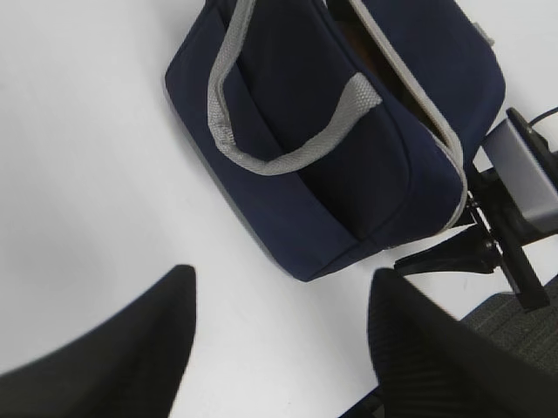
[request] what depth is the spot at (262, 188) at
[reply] About 35 centimetres
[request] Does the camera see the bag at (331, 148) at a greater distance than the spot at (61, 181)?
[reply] No
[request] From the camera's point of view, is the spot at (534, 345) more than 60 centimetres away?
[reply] Yes
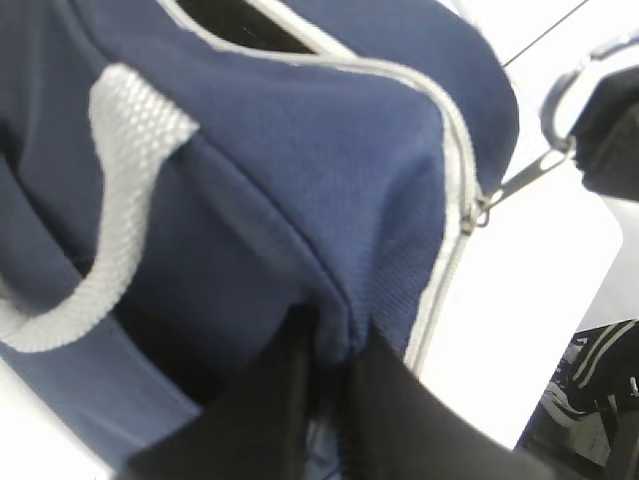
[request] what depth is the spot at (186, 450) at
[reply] About 6 centimetres
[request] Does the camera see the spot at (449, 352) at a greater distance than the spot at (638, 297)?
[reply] No
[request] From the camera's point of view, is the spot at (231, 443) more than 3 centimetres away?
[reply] Yes
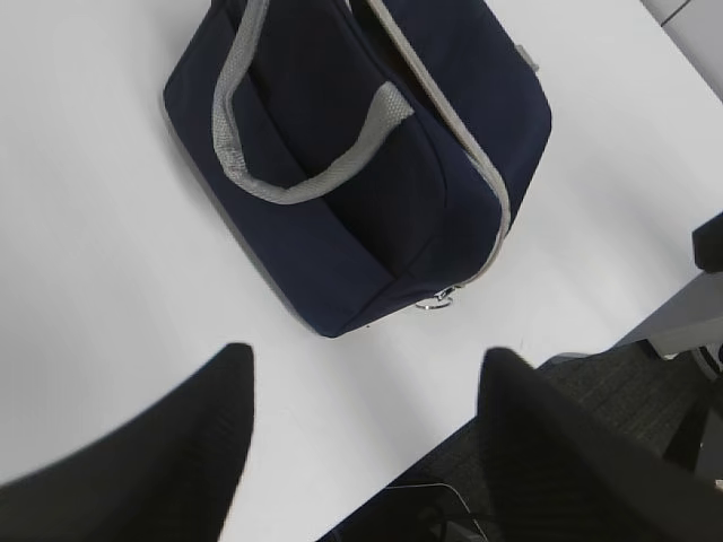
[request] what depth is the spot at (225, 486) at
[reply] About 10 centimetres
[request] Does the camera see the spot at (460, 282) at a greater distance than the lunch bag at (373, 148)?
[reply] Yes
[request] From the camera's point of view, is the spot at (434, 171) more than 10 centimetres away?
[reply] Yes
